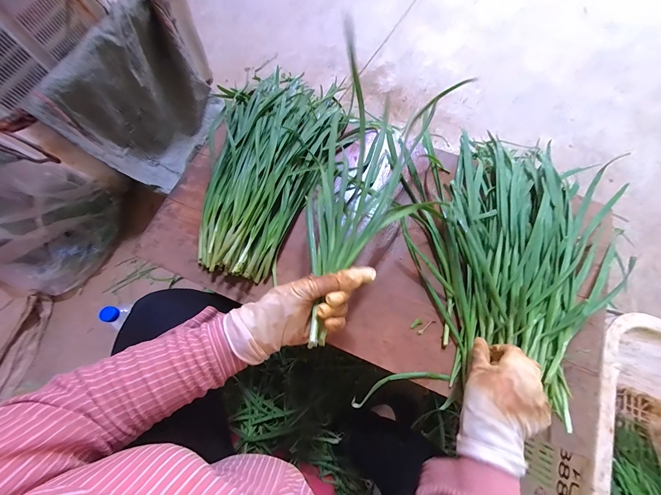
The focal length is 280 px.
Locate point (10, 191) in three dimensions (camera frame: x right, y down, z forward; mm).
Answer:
(-792, -139, 689)

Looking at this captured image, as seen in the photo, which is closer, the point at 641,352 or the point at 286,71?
the point at 641,352

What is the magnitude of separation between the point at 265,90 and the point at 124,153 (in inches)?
18.46

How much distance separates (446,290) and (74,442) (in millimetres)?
468

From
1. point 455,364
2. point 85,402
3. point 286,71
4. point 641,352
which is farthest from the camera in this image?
point 286,71

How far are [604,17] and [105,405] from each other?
1989 millimetres

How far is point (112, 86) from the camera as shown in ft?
2.19

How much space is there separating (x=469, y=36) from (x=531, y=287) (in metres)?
1.26

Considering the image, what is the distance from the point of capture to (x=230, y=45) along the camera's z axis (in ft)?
4.14

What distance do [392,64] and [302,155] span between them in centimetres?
90.7

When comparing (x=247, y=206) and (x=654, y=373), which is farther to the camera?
(x=654, y=373)

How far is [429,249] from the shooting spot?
19.20 inches

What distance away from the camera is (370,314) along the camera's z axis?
1.494ft

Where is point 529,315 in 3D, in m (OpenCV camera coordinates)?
(0.285, 0.097, 0.398)

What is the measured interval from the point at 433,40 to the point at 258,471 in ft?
4.95

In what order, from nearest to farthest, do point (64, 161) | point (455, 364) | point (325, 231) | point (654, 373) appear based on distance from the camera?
point (325, 231)
point (455, 364)
point (654, 373)
point (64, 161)

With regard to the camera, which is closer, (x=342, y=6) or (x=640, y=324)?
(x=640, y=324)

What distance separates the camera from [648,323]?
0.44 m

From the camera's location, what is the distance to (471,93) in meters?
1.06

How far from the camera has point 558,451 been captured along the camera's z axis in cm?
46.9

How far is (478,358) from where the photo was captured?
1.183ft

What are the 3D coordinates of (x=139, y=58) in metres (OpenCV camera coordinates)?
(-0.496, -0.489, 0.722)

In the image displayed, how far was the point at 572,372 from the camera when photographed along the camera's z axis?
0.42m
